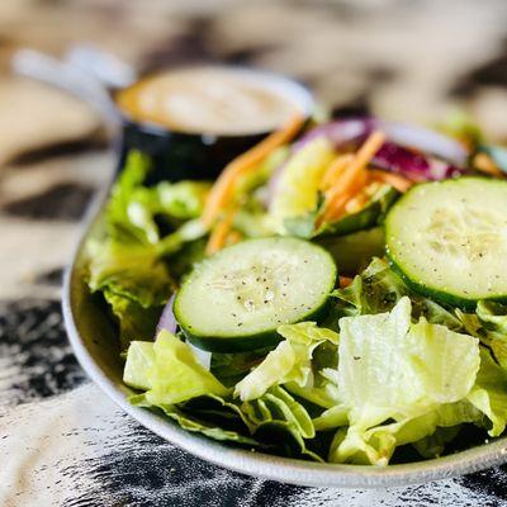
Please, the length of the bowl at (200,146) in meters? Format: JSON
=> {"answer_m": 0.07}
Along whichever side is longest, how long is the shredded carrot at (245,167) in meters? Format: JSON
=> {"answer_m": 0.05}
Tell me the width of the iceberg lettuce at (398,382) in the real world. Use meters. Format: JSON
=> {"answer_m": 0.04}
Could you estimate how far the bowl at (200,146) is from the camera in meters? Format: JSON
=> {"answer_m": 0.41}
